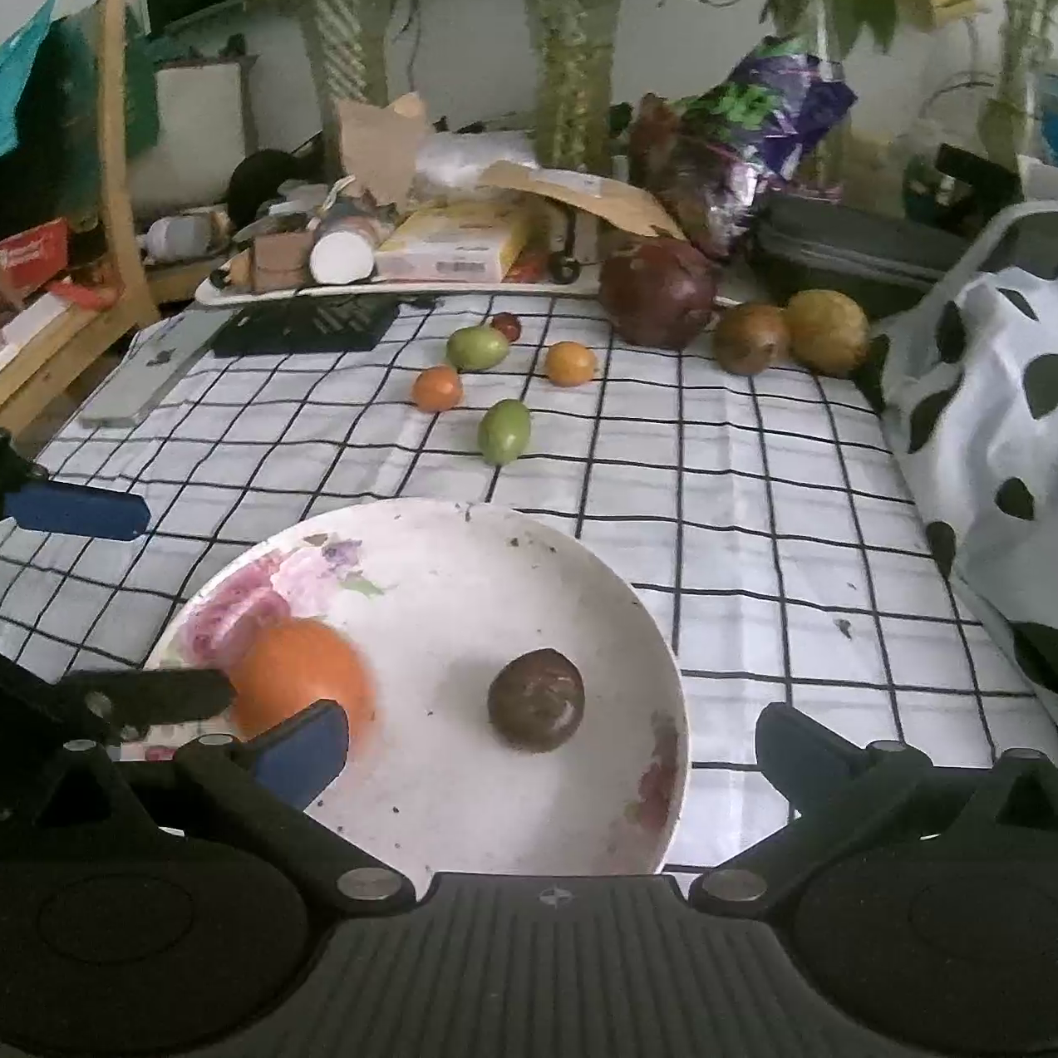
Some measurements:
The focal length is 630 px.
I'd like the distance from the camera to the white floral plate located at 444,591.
Somewhere near 25 centimeters.

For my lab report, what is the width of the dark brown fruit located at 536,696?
About 3 centimeters, judging by the image.

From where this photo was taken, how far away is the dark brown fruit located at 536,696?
Somewhere near 20 centimeters.

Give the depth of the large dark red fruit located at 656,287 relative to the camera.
Roughly 35 centimeters.

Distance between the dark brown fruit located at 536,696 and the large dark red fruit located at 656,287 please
Around 27 centimeters, point to point.

